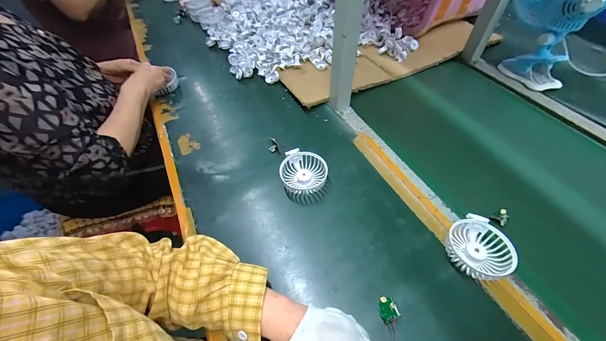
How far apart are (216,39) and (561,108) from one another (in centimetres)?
92.5

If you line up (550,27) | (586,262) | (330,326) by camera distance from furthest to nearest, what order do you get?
(550,27), (586,262), (330,326)

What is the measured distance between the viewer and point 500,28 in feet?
3.028

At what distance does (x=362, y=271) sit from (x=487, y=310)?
0.171 meters

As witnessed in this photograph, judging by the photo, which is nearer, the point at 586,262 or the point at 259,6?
the point at 586,262

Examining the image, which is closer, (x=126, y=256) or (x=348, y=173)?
(x=126, y=256)

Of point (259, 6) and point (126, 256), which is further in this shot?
point (259, 6)

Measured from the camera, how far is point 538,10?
59.0 cm

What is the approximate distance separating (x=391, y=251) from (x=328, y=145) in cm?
25.7

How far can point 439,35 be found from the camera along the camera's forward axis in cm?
84.0

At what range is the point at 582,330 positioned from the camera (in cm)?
38.9

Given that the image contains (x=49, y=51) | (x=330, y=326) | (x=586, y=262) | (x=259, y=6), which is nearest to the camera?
(x=330, y=326)

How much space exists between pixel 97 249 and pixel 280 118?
44.9cm

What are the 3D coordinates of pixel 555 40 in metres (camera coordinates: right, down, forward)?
(0.574, -0.297, 0.599)

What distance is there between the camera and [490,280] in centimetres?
37.6

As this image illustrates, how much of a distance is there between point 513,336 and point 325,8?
92.4 cm

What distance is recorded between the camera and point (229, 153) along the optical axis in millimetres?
575

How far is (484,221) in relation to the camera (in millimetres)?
417

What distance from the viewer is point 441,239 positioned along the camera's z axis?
42.8 cm

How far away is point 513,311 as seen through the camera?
1.172 ft

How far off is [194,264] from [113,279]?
0.101 metres

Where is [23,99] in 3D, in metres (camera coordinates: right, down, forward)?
(-0.424, -0.108, 0.400)

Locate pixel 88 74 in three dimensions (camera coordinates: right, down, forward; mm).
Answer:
(-451, -202, 553)
